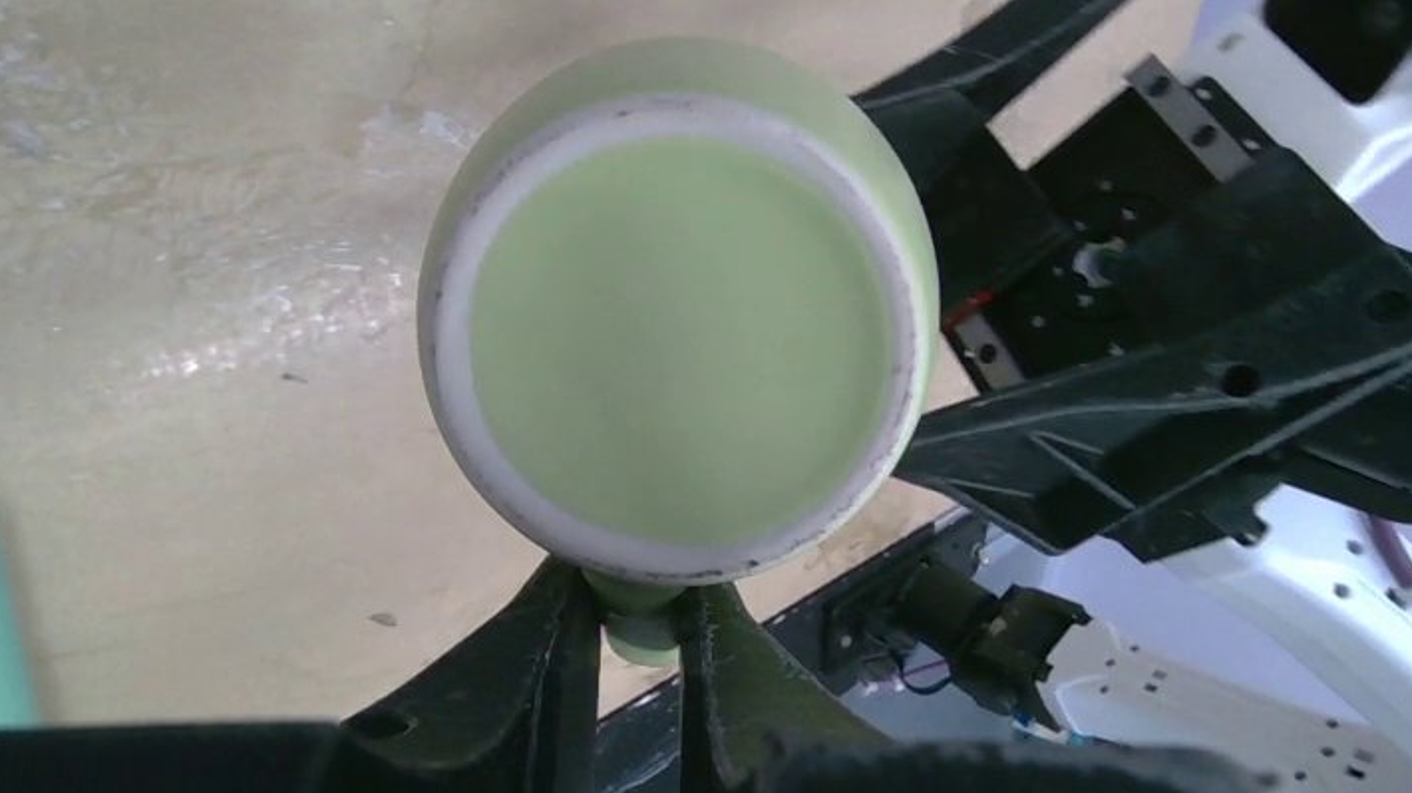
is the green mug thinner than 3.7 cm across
No.
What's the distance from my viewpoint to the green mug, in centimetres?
About 9.4 cm.
